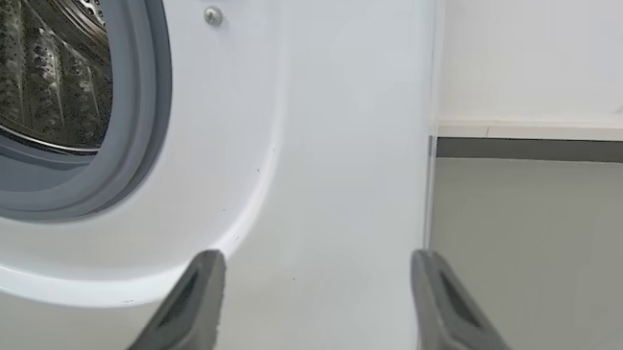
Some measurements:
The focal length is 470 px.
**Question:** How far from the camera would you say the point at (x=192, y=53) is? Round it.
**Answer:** 25 centimeters.

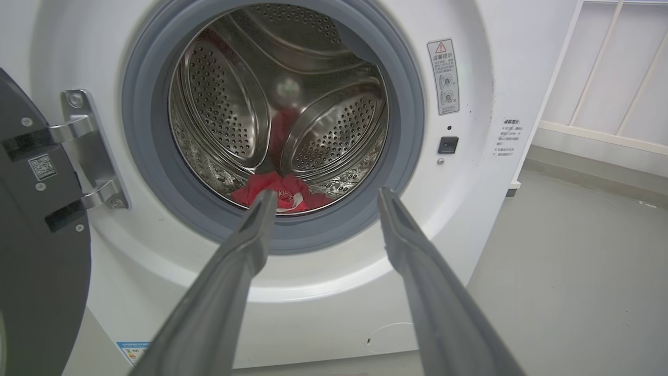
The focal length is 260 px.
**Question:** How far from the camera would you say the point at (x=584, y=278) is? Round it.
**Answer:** 73 centimeters.

